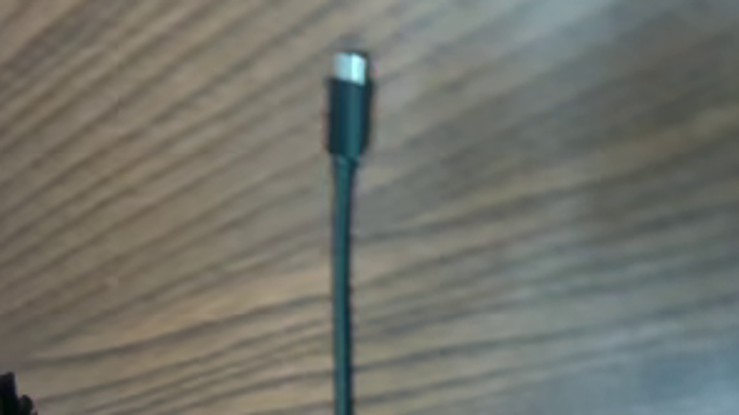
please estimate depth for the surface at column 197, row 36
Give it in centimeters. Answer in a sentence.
Relative to the camera, the surface at column 197, row 36 sits at a depth of 23.0 cm.
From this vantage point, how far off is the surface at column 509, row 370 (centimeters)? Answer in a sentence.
The depth of the surface at column 509, row 370 is 22.1 cm.
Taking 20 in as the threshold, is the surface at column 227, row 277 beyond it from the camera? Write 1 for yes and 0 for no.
0
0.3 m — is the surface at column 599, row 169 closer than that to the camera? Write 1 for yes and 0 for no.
1
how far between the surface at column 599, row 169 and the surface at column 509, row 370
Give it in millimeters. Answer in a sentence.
The actual distance between the surface at column 599, row 169 and the surface at column 509, row 370 is close to 60 mm.
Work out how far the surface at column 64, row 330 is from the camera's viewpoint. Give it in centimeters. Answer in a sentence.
The surface at column 64, row 330 lies at roughly 27.5 cm from the camera.
